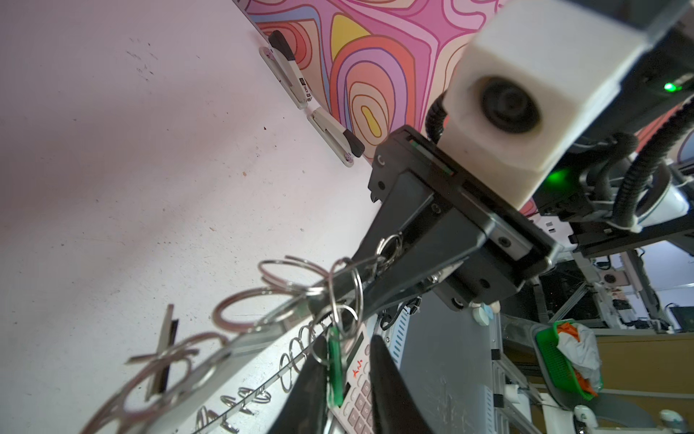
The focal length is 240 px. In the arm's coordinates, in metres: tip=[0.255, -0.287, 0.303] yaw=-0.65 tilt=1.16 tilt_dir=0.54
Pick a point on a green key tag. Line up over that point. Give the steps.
Green key tag: pixel (336, 396)
Spot straight below the gripper: (348, 351)
Offset right in the image: about -0.007 m
Offset up in the image: about -0.014 m
Image right, in the arm's axes = (cos(yaw), sin(yaw)) = (cos(-0.65), sin(-0.65)) = (0.796, -0.605)
Image up, in the arm's axes = (-sin(yaw), cos(yaw)) = (0.605, 0.796)
Move = offset right * image right + offset up * image up = -0.007 * (0.796, -0.605) + (-0.014) * (0.605, 0.796) = (-0.014, -0.007) m
Goal = tip + move = (0.255, -0.287) + (-0.014, -0.007) = (0.241, -0.294) m
Distance to move = sqrt((-0.014)^2 + (-0.007)^2) = 0.016 m
Lined up before the move (within 0.02 m)? 0.016 < 0.02, so yes
